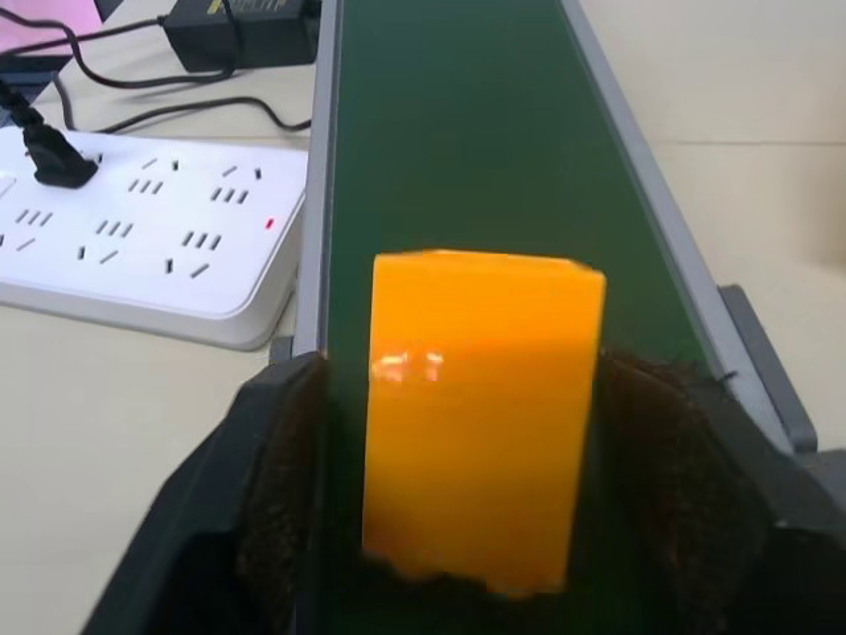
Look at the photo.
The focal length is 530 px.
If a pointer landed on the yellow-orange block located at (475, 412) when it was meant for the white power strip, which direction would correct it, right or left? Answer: left
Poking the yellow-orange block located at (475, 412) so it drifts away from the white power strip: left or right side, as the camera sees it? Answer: left
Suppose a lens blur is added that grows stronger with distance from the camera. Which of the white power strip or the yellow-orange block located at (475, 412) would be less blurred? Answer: the yellow-orange block
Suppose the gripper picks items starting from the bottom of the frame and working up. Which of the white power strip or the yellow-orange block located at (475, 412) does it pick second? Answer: the white power strip
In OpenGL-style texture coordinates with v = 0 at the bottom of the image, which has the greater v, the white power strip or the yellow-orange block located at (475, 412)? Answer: the white power strip
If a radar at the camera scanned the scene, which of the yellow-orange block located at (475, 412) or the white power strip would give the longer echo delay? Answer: the white power strip
